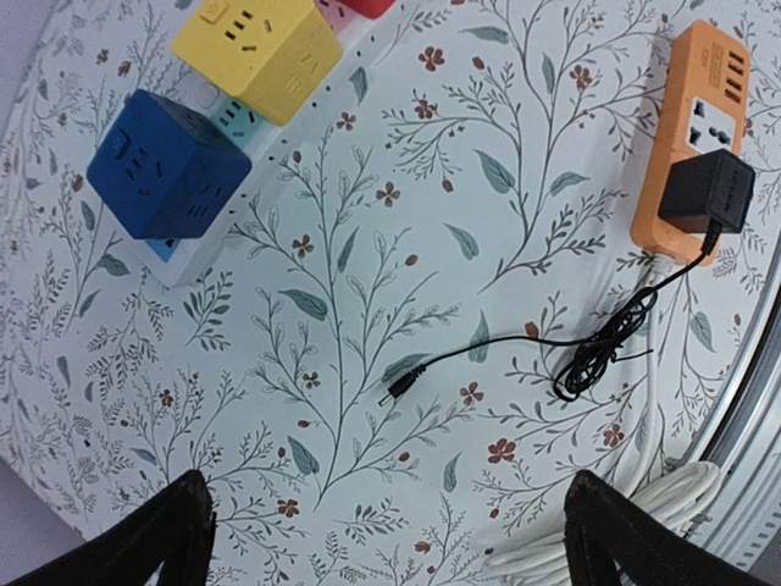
1. Turning the picture 90 degrees anticlockwise into portrait, which half would hold the black plug seen at (709, 188), the top or bottom?
top
2. Suppose the wrist-camera picture is spun 180 degrees. Of the black plug seen at (709, 188) or the orange power strip seen at (705, 94), which ends up closer to the image's top?
the black plug
3. With columns numbered from the left edge, is the column shift that would bring the orange power strip seen at (705, 94) to the centre negative or positive?
negative
4. Going from the bottom of the image toward the top, which do you get to later: the black plug seen at (709, 188) or the orange power strip seen at (705, 94)?
the orange power strip
